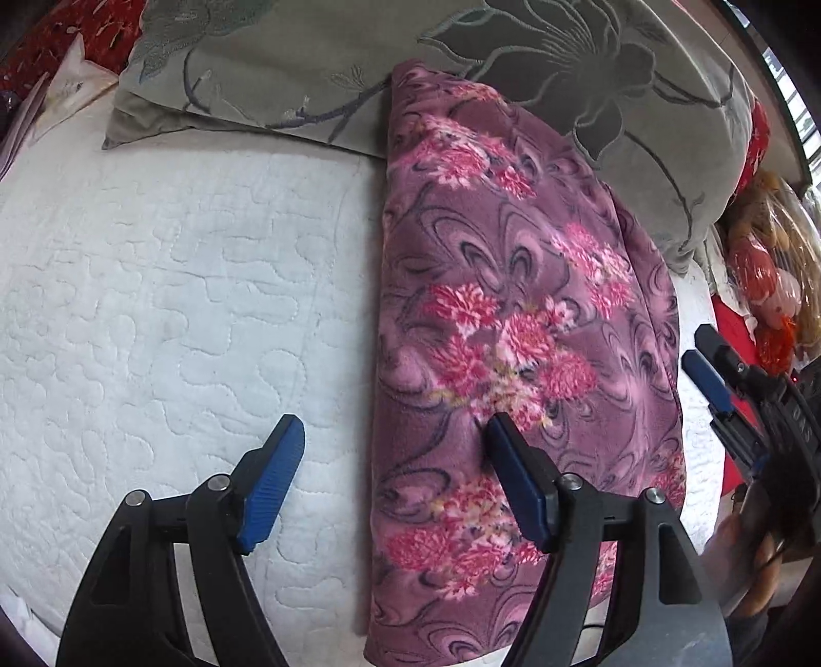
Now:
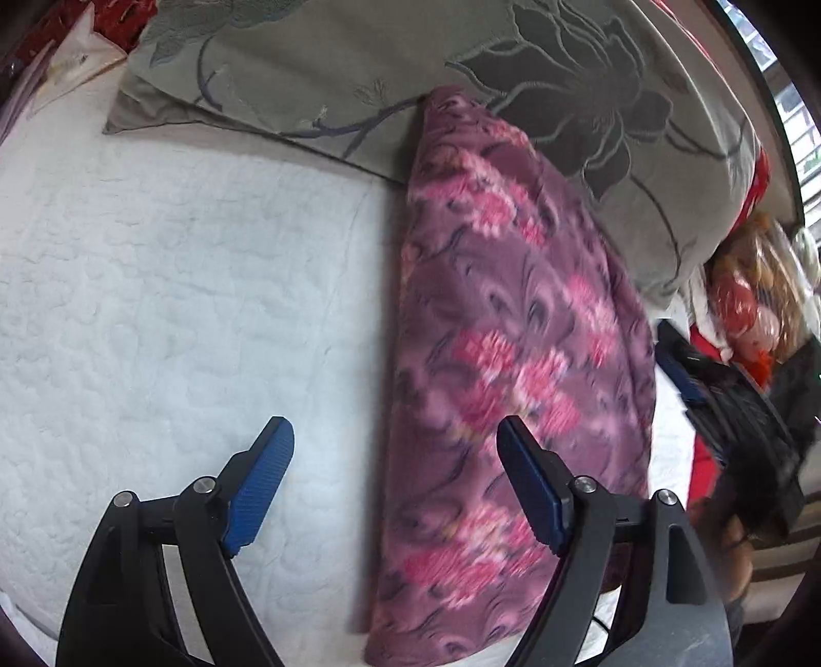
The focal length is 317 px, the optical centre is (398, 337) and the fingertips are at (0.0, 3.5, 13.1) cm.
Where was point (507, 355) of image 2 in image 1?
[487, 308]
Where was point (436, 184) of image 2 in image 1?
[406, 152]
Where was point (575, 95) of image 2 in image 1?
[552, 56]
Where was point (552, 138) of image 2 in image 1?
[536, 100]
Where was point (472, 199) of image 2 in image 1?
[438, 156]
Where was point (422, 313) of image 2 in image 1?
[394, 273]
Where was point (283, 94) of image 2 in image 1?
[265, 90]
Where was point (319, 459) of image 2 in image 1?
[313, 437]
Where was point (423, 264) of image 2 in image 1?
[395, 227]
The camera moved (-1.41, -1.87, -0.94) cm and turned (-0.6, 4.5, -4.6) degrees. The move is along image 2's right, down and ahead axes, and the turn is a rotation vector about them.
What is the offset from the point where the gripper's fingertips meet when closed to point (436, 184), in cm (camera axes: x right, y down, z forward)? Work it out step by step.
In image 1: (406, 152)
Lens distortion: too large to triangulate
Depth by eye ≈ 15.4 cm
Right of the camera ≈ 2.0 cm
Down from the camera ≈ -8.1 cm
Offset = (right, down, depth) − fingertips = (2.0, -8.1, 15.4) − (0.0, 3.5, 13.1) = (2.0, -11.6, 2.3) cm
Is that point where the fingertips would close? no
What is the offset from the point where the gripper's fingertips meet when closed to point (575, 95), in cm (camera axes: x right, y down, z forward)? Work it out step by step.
In image 1: (552, 56)
Lens distortion: too large to triangulate
Depth by eye ≈ 16.4 cm
Right of the camera ≈ 13.9 cm
Down from the camera ≈ -19.0 cm
Offset = (right, down, depth) − fingertips = (13.9, -19.0, 16.4) − (0.0, 3.5, 13.1) = (13.9, -22.5, 3.3) cm
Is that point where the fingertips would close? no
